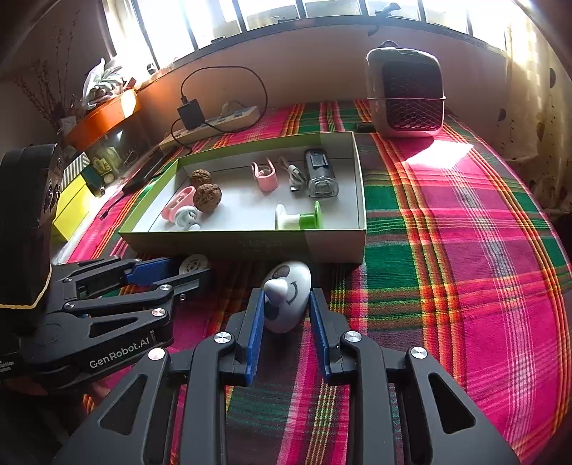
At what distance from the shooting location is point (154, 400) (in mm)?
43

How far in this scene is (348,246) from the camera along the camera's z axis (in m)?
0.136

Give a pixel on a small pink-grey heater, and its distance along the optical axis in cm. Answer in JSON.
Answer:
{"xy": [406, 93], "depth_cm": 20.0}

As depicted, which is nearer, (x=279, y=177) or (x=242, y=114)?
(x=279, y=177)

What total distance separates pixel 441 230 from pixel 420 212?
0.025 meters

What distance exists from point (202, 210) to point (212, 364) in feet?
0.591

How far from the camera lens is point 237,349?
0.074 metres

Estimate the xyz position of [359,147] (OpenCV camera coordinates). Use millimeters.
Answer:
(97, -119, 255)

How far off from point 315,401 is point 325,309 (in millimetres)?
57

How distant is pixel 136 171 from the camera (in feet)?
1.469

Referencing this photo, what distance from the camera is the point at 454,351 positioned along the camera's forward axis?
9.0 centimetres

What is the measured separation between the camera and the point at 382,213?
17.5 cm

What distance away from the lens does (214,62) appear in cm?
39.2

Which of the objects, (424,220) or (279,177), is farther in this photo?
(279,177)

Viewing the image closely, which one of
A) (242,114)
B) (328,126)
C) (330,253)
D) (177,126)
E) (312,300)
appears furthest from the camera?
(177,126)

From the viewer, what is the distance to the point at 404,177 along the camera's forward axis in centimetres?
19.6

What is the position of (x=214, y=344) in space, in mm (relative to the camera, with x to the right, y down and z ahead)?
(-27, 39, 74)

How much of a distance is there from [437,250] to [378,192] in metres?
0.081
